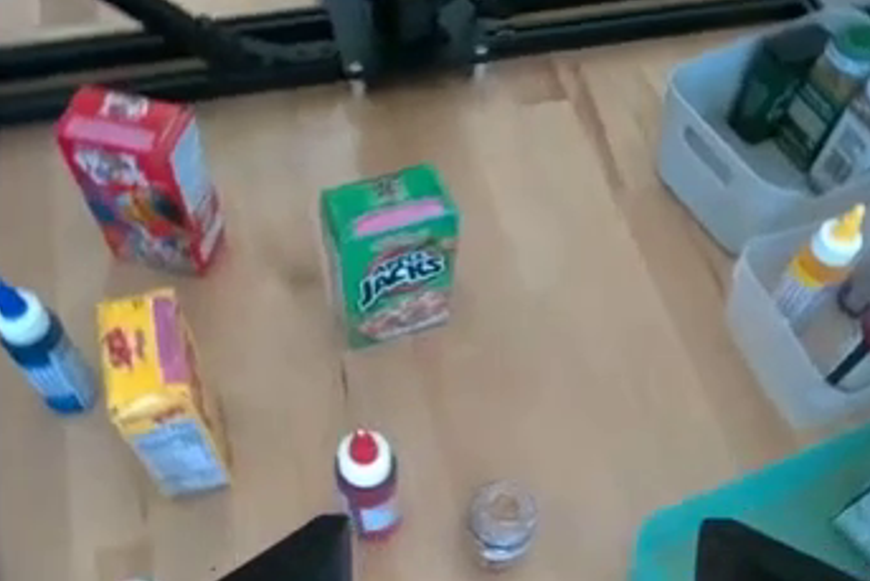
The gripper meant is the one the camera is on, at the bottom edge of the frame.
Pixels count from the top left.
How far in front of the tool tip does the red-lidded spice tin at <366, 460> sit along the tool axis, ignoring sideways offset?
Approximately 0.296 metres.
Would the gripper have to move left or right to meet the yellow carton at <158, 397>?
Left.
How much does the wrist need to advance for the fingertips to be even with the yellow carton?
Approximately 0.292 metres.
Side of the red-lidded spice tin at <366, 460> with respect to the end effector: left or right?
Left.
